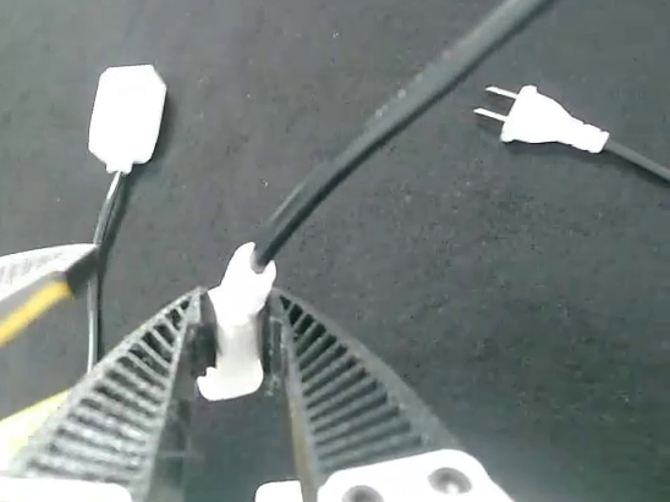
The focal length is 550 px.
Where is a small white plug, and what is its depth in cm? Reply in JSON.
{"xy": [536, 119], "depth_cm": 24.0}
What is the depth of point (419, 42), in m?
0.286
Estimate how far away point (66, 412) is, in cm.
9.0
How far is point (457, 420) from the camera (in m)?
0.215
